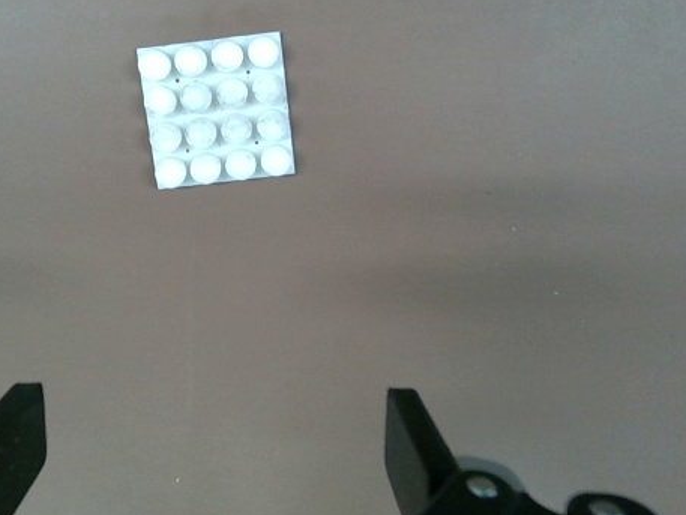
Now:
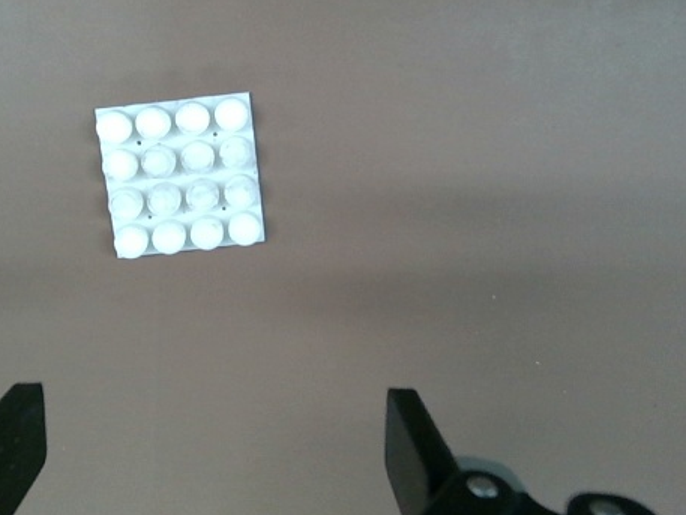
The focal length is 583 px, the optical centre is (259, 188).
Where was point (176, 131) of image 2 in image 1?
[212, 68]
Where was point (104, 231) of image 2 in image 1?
[145, 164]
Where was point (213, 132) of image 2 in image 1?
[247, 70]
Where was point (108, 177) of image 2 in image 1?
[149, 112]
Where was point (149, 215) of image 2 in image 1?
[187, 148]
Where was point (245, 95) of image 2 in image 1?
[276, 34]
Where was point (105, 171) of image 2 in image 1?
[146, 106]
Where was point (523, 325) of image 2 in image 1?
[542, 255]
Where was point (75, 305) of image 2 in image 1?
[120, 233]
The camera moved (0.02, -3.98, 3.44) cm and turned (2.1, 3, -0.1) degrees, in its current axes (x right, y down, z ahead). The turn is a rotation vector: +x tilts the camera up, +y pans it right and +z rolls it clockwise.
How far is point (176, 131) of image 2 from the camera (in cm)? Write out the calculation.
In image 1: (212, 68)
Lens distortion: small
Without the rotation = (212, 68) rotated by (-2.1, -3, 0.1) degrees = (182, 89)
Shift in y = 89 - 131 = -42 px
Pixels from centre = 89 - 188 = -99 px
Depth = (focal length · move down - pixels from centre · move ahead) / shift = (583 · (-3.98) - (-99) · 3.44) / (-42) = (-2320.34 - (-340.56)) / (-42) = -1979.78 / (-42) = 47.1 cm
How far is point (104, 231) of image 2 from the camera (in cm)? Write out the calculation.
In image 1: (145, 164)
Lens distortion: small
Without the rotation = (145, 164) rotated by (-2.1, -3, 0.1) degrees = (113, 185)
Shift in y = 185 - 231 = -46 px
Pixels from centre = 185 - 188 = -3 px
Depth = (focal length · move down - pixels from centre · move ahead) / shift = (583 · (-3.98) - (-3) · 3.44) / (-46) = (-2320.34 - (-10.32)) / (-46) = -2310.02 / (-46) = 50.2 cm
